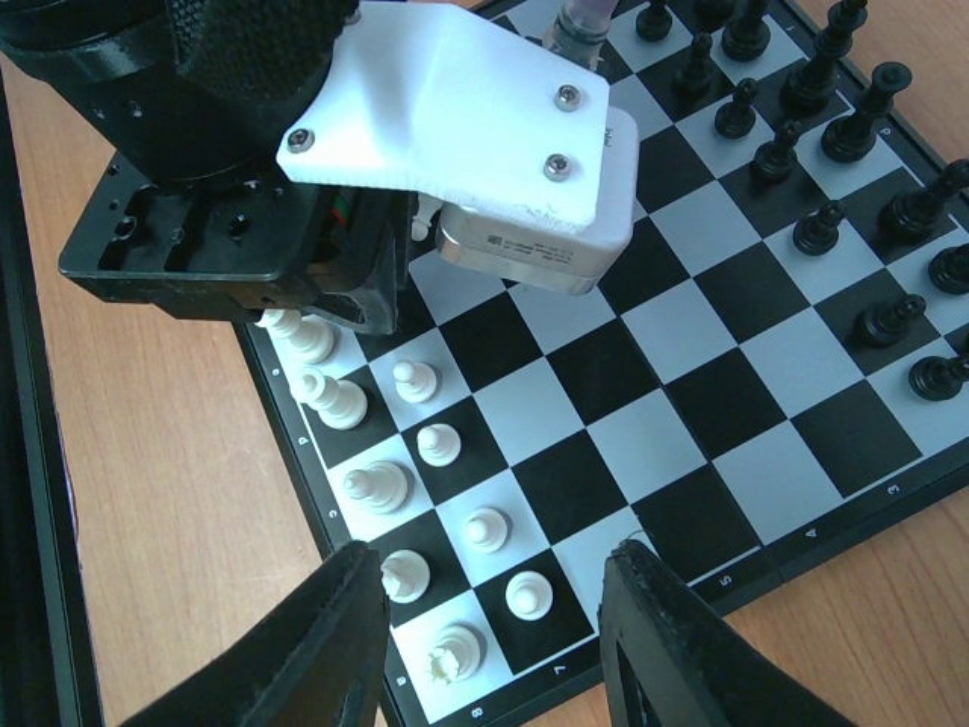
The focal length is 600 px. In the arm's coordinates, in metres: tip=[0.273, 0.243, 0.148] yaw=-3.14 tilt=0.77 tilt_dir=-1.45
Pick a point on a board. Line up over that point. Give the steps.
Board: pixel (694, 408)
Where the gripper would land: (532, 564)
Offset right in the image ≈ 0.060 m
Offset up in the image ≈ 0.054 m
Image right, in the arm's axes = (cos(yaw), sin(yaw)) = (cos(-3.14), sin(-3.14)) = (-1.000, -0.002)
Image up, in the arm's axes = (-sin(yaw), cos(yaw)) = (0.002, -1.000)
Move = offset right × image right + offset up × image up = 0.060 × (-1.000, -0.002) + 0.054 × (0.002, -1.000) = (-0.060, -0.054) m
New position = tip + move = (0.273, 0.243) + (-0.060, -0.054) = (0.213, 0.189) m
Distance to move = √((-0.060)² + (-0.054)²) = 0.081 m
Lined up before moving (within 0.02 m)? 0.081 ≥ 0.02, so no
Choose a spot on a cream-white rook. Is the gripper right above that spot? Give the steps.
Cream-white rook: pixel (379, 485)
Where the gripper would land: (532, 564)
Offset right in the image ≈ -0.052 m
Offset up in the image ≈ 0.025 m
Image right, in the arm's axes = (cos(yaw), sin(yaw)) = (cos(-3.14), sin(-3.14)) = (-1.000, -0.002)
Image up, in the arm's axes = (-sin(yaw), cos(yaw)) = (0.002, -1.000)
Move = offset right × image right + offset up × image up = -0.052 × (-1.000, -0.002) + 0.025 × (0.002, -1.000) = (0.052, -0.025) m
New position = tip + move = (0.273, 0.243) + (0.052, -0.025) = (0.325, 0.218) m
Distance to move = √(0.052² + (-0.025)²) = 0.058 m
Lined up (within 0.02 m)? 0.058 ≥ 0.02, so no
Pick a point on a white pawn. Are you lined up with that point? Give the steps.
White pawn: pixel (439, 443)
Where the gripper would land: (532, 564)
Offset right in the image ≈ -0.031 m
Offset up in the image ≈ 0.040 m
Image right, in the arm's axes = (cos(yaw), sin(yaw)) = (cos(-3.14), sin(-3.14)) = (-1.000, -0.002)
Image up, in the arm's axes = (-sin(yaw), cos(yaw)) = (0.002, -1.000)
Move = offset right × image right + offset up × image up = -0.031 × (-1.000, -0.002) + 0.040 × (0.002, -1.000) = (0.031, -0.040) m
New position = tip + move = (0.273, 0.243) + (0.031, -0.040) = (0.304, 0.203) m
Distance to move = √(0.031² + (-0.040)²) = 0.051 m
Lined up (within 0.02 m)? 0.051 ≥ 0.02, so no
